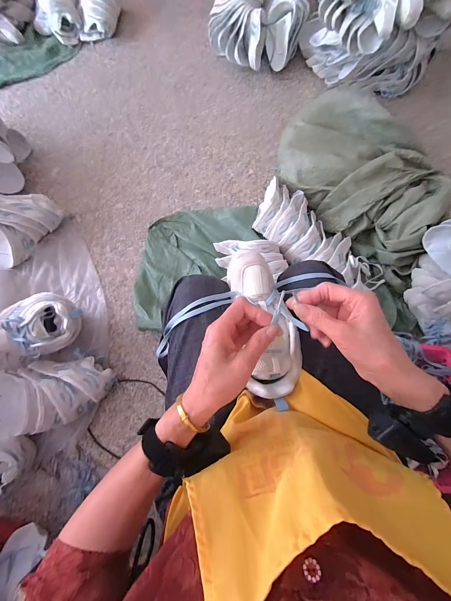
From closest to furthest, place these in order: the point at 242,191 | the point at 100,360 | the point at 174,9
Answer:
the point at 100,360, the point at 242,191, the point at 174,9

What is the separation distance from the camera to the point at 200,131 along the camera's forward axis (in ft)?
3.659

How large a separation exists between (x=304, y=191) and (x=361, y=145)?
0.823 feet

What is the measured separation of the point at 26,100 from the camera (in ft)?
3.900

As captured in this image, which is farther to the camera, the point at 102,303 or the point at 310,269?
the point at 102,303

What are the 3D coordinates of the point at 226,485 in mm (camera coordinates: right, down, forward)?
(2, 184, 267)

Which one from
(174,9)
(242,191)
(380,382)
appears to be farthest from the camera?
(174,9)

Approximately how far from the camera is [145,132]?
1124 mm

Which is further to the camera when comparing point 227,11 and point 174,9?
point 174,9

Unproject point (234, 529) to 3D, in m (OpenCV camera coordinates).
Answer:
(0.009, 0.197, 0.231)

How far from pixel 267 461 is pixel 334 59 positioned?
1.444 m

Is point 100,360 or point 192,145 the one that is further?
point 192,145

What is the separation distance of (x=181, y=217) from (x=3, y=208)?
0.545 meters

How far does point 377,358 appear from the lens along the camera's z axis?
259mm

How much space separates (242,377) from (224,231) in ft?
2.514

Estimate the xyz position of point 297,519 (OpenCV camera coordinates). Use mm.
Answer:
(53, 158, 192)

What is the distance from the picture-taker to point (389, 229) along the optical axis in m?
0.843

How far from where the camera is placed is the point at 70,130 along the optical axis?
113.7 cm

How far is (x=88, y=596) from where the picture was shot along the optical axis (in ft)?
0.792

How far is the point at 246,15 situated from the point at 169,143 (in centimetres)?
61.4

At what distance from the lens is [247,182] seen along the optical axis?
1.037 metres

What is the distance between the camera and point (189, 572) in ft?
0.703

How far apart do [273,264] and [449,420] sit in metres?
0.615
